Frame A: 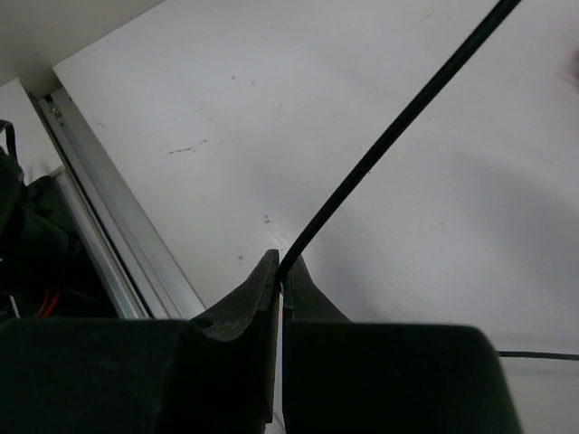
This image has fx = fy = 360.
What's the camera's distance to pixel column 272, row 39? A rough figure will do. 42 centimetres.
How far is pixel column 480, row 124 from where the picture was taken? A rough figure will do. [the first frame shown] 32 centimetres.
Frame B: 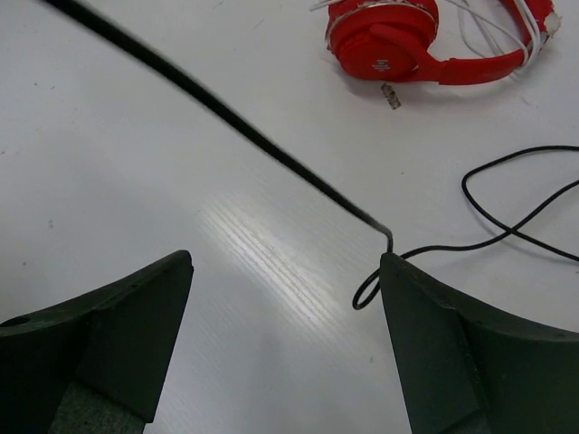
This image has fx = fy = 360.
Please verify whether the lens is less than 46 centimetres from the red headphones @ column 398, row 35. Yes.
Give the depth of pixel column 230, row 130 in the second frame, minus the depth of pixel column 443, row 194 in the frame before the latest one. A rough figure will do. 5 centimetres.
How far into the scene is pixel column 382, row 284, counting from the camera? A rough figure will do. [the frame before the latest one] 27 centimetres.
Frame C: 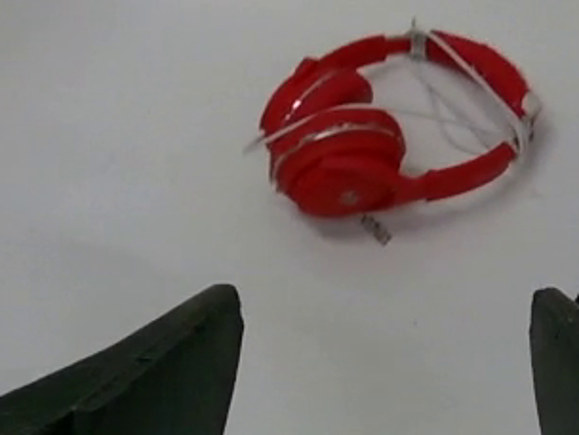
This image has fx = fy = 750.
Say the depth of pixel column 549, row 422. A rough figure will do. 12 centimetres.
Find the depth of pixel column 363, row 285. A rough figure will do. 49 centimetres.
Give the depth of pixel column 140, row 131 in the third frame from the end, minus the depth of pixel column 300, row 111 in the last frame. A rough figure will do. -12 centimetres.
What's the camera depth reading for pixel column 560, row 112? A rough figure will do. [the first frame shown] 31 centimetres.
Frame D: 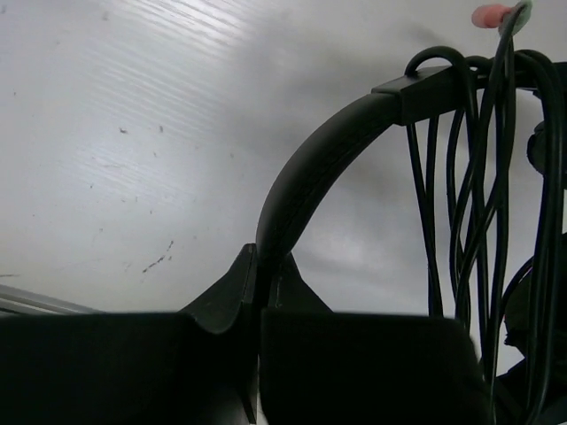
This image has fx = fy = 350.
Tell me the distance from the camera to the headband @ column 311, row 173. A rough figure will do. 10 centimetres.
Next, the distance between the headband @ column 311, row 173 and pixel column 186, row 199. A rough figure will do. 18 centimetres.
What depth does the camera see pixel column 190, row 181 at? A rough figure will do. 25 centimetres.
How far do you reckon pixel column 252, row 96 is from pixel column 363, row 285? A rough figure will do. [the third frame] 22 centimetres.
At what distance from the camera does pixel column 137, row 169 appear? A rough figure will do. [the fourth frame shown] 25 centimetres.
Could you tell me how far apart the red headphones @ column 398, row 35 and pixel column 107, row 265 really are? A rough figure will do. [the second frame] 30 centimetres.
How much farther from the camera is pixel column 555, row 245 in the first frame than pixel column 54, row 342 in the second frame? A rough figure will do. 19 centimetres.
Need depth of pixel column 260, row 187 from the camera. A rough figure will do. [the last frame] 26 centimetres.
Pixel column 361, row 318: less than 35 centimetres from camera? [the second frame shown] Yes.
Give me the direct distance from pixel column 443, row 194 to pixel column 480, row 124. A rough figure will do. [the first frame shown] 8 centimetres.
